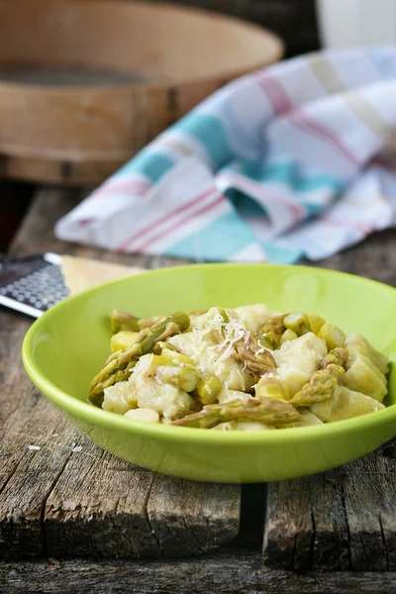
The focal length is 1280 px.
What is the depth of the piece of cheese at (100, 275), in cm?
85.5
